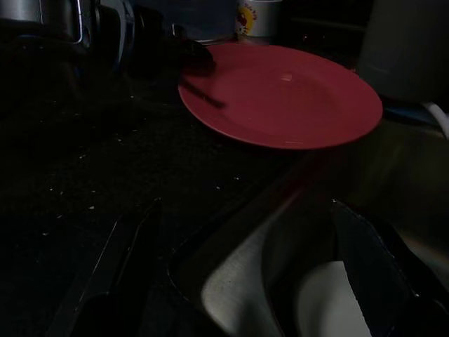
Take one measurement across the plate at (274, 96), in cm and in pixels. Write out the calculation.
Actual span ≈ 20.7 cm
Opposite edges: (183, 78), (379, 117)
Span in the image = sqrt((379 - 183)^2 + (117 - 78)^2) = 200 px
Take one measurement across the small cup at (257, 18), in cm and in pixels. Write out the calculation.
Actual span ≈ 7.3 cm
Opposite edges: (236, 18), (277, 18)
Span in the image = 277 - 236 = 41 px
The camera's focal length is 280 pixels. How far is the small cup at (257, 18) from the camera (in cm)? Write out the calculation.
Distance from the camera = focal length * actual span / span in the image = 280 * 7.3 / 41 = 49.9 cm
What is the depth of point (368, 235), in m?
0.08
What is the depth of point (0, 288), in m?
0.14
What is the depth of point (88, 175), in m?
0.22
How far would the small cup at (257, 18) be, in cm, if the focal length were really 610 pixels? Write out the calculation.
Distance from the camera = focal length * actual span / span in the image = 610 * 7.3 / 41 = 108.6 cm
